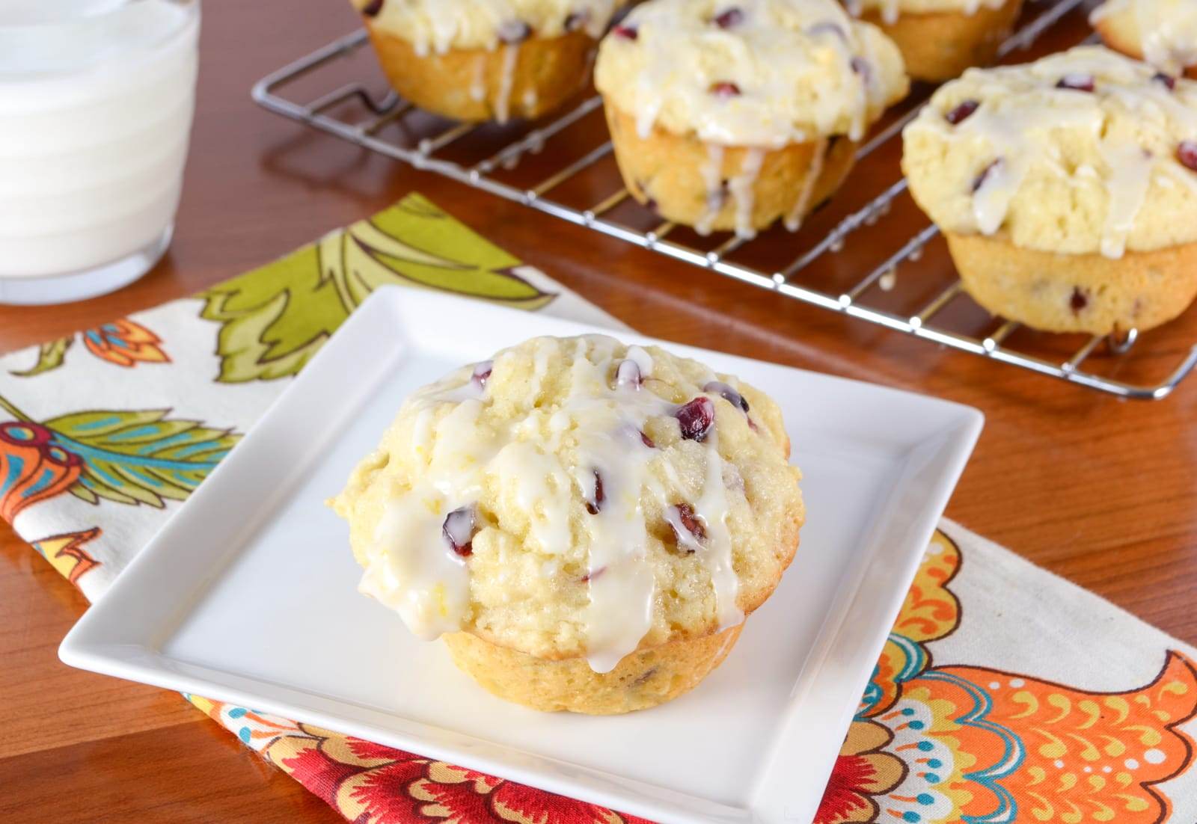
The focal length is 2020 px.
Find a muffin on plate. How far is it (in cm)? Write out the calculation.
Location: (577, 522)
Endpoints: (351, 529), (803, 511)
Size in the image = √((803 - 351)² + (529 - 511)²) = 452 px
Actual size ≈ 8.2 cm
Depth = focal length × actual size / size in the image = 2020 × 8.2 / 452 = 36.6 cm
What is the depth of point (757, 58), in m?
0.497
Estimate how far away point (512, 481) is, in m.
0.363
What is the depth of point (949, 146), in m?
0.473
